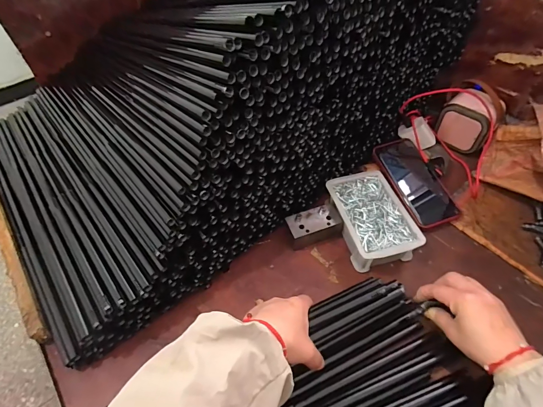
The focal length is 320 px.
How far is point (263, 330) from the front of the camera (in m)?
0.291

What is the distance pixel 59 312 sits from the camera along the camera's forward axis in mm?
407

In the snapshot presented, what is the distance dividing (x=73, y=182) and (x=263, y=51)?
36.2 centimetres

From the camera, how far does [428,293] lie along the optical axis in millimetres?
403

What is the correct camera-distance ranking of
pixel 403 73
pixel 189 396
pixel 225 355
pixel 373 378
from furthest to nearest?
pixel 403 73 > pixel 373 378 > pixel 225 355 > pixel 189 396

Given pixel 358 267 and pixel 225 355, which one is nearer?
pixel 225 355

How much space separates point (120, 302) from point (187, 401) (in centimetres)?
17.8

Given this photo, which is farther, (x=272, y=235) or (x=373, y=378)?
(x=272, y=235)

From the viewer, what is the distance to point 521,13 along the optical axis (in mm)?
493

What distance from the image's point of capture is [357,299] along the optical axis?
38.7cm

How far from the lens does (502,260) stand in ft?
1.562

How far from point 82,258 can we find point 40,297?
0.238 ft

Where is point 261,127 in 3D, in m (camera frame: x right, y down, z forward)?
(-0.012, -0.090, 0.382)

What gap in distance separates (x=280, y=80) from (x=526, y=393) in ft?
1.271

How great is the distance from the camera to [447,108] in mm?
584

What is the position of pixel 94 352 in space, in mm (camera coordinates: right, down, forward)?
(-216, 183, 394)

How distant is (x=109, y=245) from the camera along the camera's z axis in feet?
1.412

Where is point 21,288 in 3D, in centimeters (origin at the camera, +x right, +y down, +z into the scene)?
(-33.7, 11.5, 43.5)

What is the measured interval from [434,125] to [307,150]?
0.307 metres

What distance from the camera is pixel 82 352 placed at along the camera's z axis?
0.386 meters

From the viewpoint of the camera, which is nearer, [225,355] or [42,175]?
[225,355]

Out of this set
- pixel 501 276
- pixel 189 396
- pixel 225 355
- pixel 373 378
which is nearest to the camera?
pixel 189 396

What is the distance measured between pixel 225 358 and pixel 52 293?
0.285m
